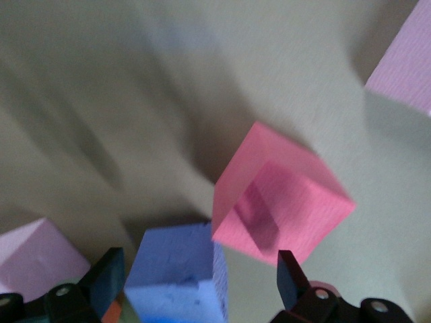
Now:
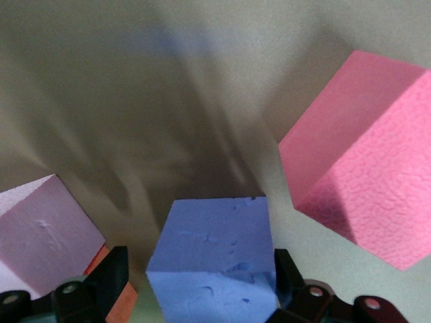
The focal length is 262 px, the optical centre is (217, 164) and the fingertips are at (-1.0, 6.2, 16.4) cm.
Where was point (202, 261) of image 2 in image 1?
[165, 276]
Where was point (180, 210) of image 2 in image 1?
[149, 239]
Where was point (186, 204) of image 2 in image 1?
[154, 233]
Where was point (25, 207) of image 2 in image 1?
[25, 246]
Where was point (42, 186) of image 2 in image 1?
[37, 229]
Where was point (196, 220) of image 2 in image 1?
[161, 245]
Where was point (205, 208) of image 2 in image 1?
[168, 235]
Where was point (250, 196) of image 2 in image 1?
[203, 222]
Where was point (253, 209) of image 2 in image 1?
[202, 233]
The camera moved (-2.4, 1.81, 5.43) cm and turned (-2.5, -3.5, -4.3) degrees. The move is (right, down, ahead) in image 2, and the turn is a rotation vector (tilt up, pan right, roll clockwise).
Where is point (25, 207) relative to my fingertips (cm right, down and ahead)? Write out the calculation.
In image 1: (25, 246)
Lens distortion: small, but the shift is too small to rely on once the turn is undone
Estimated depth ≈ 14.9 cm
Right of the camera = (x - centre x) * depth / focal length = (25 - 217) * 14.9 / 262 = -10.9 cm
Down from the camera = (y - centre y) * depth / focal length = (207 - 164) * 14.9 / 262 = 2.4 cm
Offset = (right, down, depth) - fingertips = (-10.9, 2.4, 14.9) - (-1.0, 6.2, 16.4) = (-9.9, -3.8, -1.5) cm
Would the fingertips close on that exact spot? no
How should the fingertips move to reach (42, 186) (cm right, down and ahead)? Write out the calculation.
In image 1: (37, 229)
Lens distortion: small
Corrected for the turn = (37, 229) rotated by (2.5, 3.5, 4.3) degrees = (57, 202)
Parallax in y = 202 - 186 = 16 px
Pixels from centre = 202 - 164 = 38 px
Depth = (focal length * move down - pixels from centre * move ahead) / parallax = (262 * 1.81 - 38 * 5.43) / 16 = (474.22 - 206.34) / 16 = 267.88 / 16 = 16.7 cm
Right of the camera ≈ -11.3 cm
Down from the camera ≈ 1.5 cm
Offset = (right, down, depth) - fingertips = (-11.3, 1.5, 16.7) - (-1.0, 6.2, 16.4) = (-10.3, -4.7, 0.3) cm
Would the fingertips close on that exact spot? no
